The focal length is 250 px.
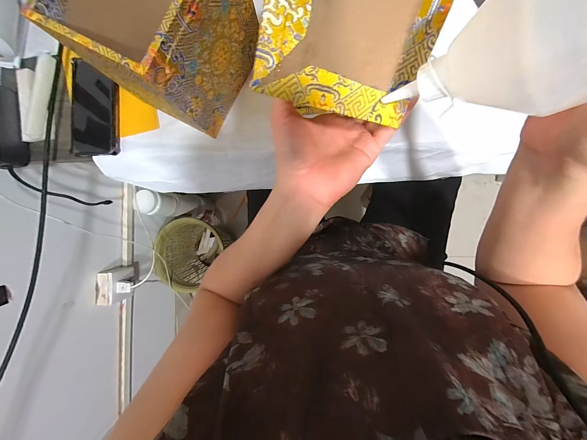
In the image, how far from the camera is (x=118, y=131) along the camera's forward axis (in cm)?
42.7

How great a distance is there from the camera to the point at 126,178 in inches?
18.11

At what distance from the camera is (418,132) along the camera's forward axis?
1.273 feet

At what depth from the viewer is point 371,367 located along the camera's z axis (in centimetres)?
17.7

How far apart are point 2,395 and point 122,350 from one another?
11.50 inches

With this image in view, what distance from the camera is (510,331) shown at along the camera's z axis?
199 mm

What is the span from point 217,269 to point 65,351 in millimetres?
600

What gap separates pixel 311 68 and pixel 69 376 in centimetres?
87.7

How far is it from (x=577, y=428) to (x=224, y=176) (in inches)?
18.17

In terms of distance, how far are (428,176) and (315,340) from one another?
376 mm

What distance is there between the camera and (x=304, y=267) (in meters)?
0.276

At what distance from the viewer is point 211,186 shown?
1.546ft

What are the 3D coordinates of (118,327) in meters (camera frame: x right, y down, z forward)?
(-0.526, 0.322, 0.752)

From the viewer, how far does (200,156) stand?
0.426m

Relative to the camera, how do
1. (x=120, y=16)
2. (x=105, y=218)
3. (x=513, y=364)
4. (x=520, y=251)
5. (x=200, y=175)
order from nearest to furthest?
(x=513, y=364)
(x=520, y=251)
(x=120, y=16)
(x=200, y=175)
(x=105, y=218)

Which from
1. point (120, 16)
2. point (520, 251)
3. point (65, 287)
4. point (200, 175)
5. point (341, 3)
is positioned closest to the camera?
point (341, 3)

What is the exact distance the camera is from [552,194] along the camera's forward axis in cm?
19.4

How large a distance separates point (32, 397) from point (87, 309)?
0.192 m

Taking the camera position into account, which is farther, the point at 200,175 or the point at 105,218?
the point at 105,218

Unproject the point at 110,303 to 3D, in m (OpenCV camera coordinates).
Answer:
(-0.503, 0.230, 0.688)

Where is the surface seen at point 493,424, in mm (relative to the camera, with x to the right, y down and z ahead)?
(116, 119, 145)

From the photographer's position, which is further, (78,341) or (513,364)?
(78,341)

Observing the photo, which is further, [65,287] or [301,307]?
[65,287]
